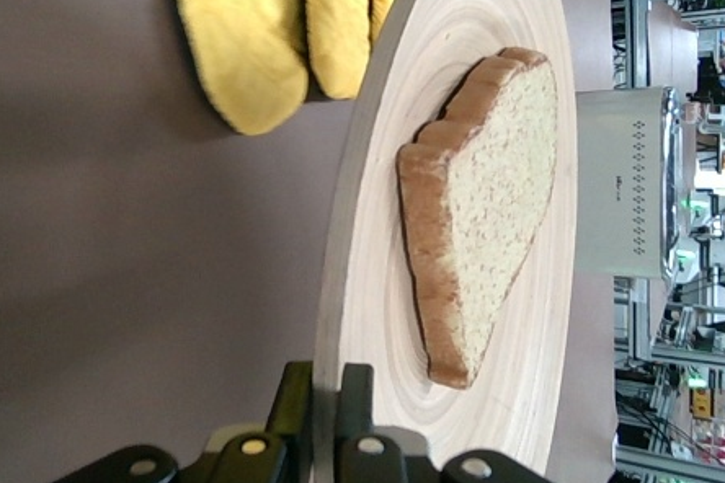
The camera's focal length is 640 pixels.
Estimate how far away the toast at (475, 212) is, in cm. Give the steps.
Actual size: about 13.1 cm
Edges: (475, 64), (475, 377)
Size in pixels = 377 - 64 = 313 px
Distance = focal length * actual size / size in pixels = 640 * 13.1 / 313 = 26.8 cm
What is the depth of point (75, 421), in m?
0.279
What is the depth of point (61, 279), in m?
0.272
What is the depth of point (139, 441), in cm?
30.9
